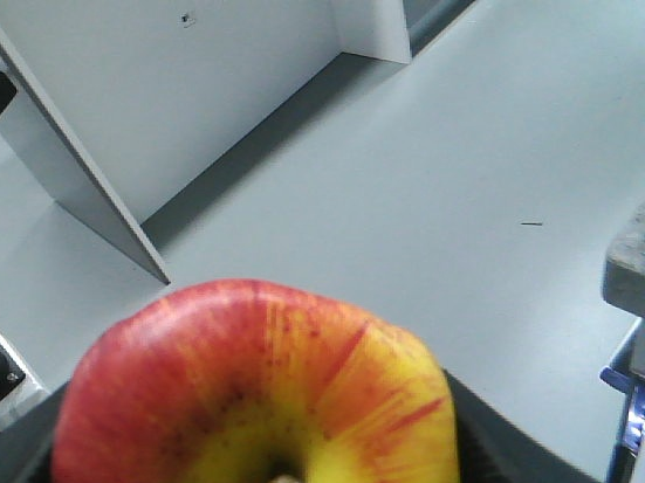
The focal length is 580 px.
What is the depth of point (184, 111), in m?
1.943
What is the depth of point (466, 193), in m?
1.605
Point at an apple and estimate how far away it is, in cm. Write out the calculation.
Pixel: (251, 420)
Edges: (59, 420), (453, 420)
Size in pixels = 453 - 59 = 394 px
Physical size ~ 6.0 cm
Distance = focal length * physical size / size in pixels = 580 * 6.0 / 394 = 8.8 cm
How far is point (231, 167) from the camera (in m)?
2.019
